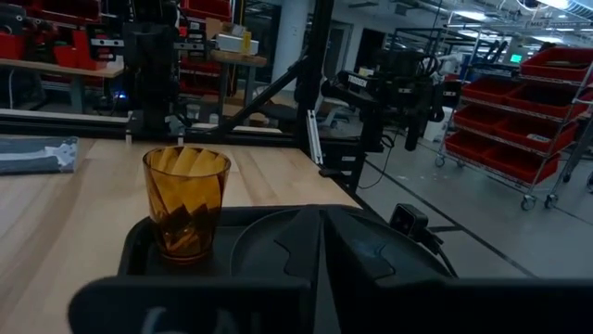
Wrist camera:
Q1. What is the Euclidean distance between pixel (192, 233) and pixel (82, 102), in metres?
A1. Around 2.645 metres.

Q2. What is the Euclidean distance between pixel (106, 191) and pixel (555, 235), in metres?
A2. Around 3.112 metres.

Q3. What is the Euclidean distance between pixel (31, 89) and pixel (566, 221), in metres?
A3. Around 5.213 metres.

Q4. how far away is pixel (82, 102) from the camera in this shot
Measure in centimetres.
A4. Looks like 235.5 centimetres.

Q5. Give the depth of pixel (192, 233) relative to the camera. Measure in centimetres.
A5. 33.7 centimetres, roughly.

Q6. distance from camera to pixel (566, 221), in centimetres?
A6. 271.6 centimetres, roughly.

